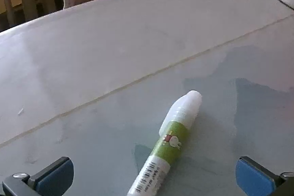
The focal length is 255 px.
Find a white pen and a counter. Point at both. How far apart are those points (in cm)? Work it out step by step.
White pen: pixel (162, 159), depth ~ 17.8 cm
Counter: pixel (76, 75), depth ~ 25.0 cm
Difference across the image ~ 10.8 cm
Depth difference = 25.0 - 17.8 = 7.2 cm
Total distance = sqrt(difference across the image**2 + depth difference**2) = sqrt(10.8**2 + 7.2**2) = 13.0 cm
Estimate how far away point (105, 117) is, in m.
0.22
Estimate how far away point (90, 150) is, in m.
0.20
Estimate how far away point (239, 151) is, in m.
0.20
